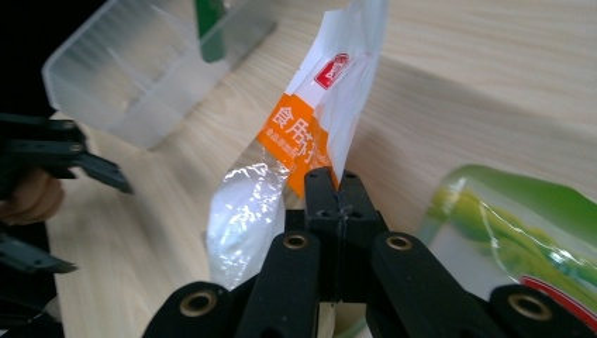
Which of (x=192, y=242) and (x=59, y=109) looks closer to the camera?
(x=192, y=242)

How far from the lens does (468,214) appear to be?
14.3 centimetres

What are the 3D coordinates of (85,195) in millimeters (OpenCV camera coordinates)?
(-249, 29, 356)

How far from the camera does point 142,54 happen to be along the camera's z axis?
0.395m

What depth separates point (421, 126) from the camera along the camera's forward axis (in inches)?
8.25

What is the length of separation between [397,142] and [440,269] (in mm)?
161

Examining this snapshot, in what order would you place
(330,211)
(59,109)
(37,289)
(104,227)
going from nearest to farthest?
(330,211) → (59,109) → (104,227) → (37,289)

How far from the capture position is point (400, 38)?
0.255 m

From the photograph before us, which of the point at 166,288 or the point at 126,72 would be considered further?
the point at 126,72

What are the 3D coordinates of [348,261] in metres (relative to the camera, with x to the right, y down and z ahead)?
(0.013, 0.023, 0.078)

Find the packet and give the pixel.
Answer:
(320, 120)

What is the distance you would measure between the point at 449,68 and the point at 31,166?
1.086 feet

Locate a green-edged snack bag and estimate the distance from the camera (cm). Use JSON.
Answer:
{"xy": [514, 217], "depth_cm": 13.6}

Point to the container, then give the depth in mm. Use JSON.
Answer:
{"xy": [133, 66], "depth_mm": 394}

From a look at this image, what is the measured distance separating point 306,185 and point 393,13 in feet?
0.796

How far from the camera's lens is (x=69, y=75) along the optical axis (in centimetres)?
35.3

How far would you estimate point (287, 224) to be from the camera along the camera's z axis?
0.092 m

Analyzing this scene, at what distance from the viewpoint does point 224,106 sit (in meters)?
0.320

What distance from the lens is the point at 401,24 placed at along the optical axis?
26.3cm

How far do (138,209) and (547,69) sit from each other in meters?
0.348
